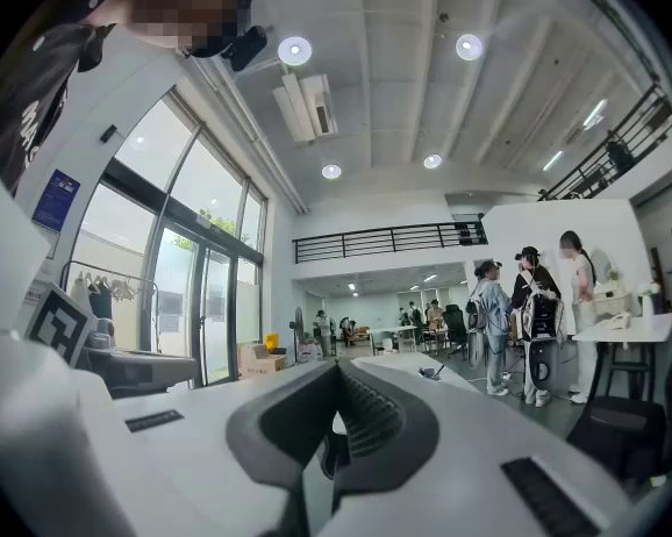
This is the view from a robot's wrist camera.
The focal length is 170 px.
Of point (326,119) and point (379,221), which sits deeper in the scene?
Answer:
point (379,221)
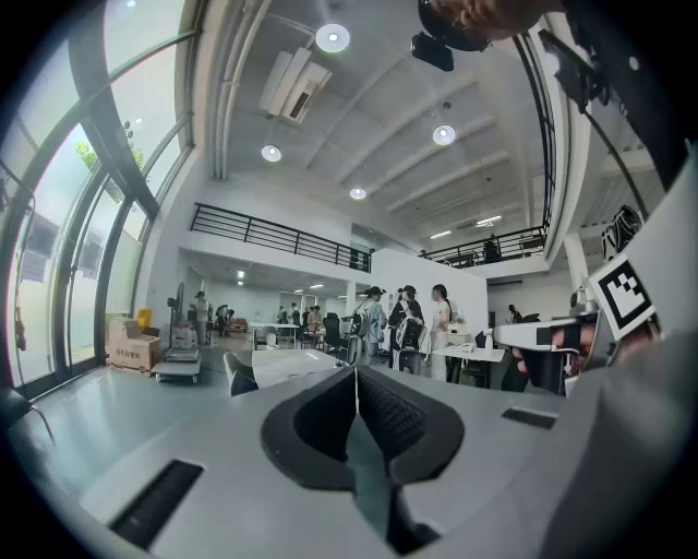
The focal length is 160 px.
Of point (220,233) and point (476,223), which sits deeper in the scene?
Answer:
point (476,223)
